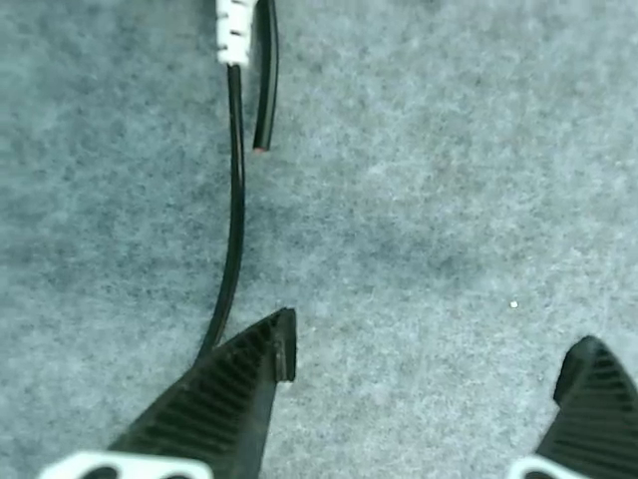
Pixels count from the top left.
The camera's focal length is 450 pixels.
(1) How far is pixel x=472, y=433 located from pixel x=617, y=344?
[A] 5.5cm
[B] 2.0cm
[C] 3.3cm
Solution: A
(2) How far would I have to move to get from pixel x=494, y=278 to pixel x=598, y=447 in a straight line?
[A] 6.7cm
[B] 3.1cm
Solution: A
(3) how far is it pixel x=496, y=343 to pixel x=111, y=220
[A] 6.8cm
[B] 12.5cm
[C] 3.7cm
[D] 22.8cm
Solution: B
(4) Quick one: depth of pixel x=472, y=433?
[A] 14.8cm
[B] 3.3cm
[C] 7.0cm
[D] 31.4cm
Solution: A
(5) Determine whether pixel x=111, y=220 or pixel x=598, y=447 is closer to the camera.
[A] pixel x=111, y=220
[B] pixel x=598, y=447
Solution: B
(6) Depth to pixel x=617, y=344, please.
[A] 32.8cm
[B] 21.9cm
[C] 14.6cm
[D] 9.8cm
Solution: C
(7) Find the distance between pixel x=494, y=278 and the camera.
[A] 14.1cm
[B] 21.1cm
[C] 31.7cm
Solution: A
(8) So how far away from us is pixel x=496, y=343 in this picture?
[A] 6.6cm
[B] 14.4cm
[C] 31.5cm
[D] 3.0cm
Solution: B
